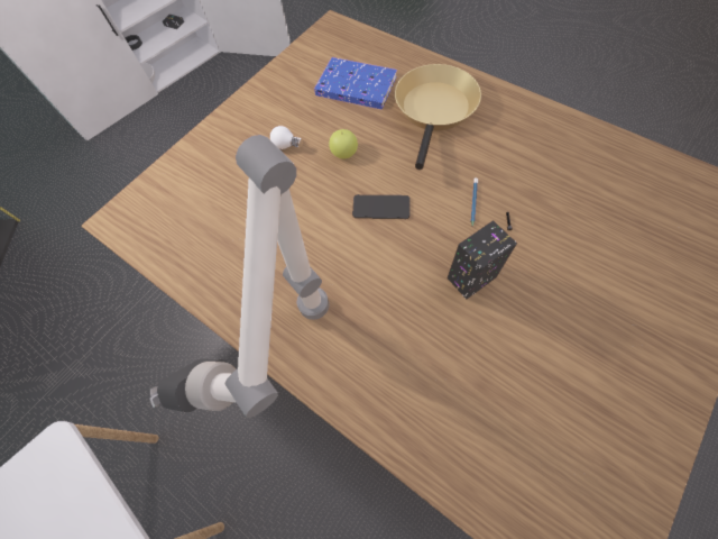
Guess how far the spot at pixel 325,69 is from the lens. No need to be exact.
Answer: 1.22 m.
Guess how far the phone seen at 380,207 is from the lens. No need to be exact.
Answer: 1.01 m.
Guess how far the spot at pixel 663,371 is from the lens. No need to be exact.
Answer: 0.81 m.
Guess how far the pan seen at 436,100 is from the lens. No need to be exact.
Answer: 1.17 m.
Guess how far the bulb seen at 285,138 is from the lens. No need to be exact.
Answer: 1.08 m.
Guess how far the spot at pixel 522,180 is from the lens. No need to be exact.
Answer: 1.03 m.
